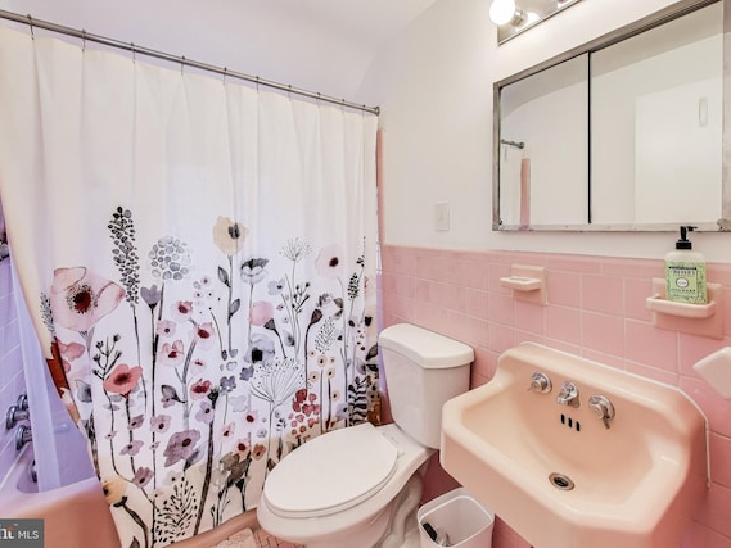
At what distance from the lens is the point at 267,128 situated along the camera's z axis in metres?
1.39

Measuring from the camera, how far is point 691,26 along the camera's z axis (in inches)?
29.3

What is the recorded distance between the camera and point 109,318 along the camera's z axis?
3.76 ft

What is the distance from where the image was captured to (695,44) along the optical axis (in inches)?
29.1

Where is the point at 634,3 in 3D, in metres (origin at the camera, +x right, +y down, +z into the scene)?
(0.64, -0.65, 0.82)

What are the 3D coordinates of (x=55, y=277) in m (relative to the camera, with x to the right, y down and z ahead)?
(-0.97, 0.01, 1.07)

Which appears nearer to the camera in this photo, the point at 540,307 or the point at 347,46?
the point at 540,307

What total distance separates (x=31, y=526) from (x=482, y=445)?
1.41m

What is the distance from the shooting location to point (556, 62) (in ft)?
3.20

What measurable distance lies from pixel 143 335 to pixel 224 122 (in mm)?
830

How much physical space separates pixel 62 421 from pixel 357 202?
1462 mm

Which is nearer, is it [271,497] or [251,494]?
[271,497]

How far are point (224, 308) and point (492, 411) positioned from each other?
101 cm

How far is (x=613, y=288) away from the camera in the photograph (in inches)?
34.0

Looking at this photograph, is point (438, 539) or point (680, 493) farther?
point (438, 539)

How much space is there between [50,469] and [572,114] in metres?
2.07

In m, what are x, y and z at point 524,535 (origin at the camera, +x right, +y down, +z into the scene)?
(0.29, 0.48, 0.63)

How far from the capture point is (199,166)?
1264 millimetres

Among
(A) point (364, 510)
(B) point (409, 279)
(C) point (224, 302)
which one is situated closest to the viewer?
(A) point (364, 510)

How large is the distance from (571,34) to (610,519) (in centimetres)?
114

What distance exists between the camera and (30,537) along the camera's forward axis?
107cm

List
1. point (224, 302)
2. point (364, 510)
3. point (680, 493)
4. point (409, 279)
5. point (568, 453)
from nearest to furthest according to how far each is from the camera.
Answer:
1. point (680, 493)
2. point (568, 453)
3. point (364, 510)
4. point (224, 302)
5. point (409, 279)

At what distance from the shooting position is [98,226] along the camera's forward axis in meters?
1.13
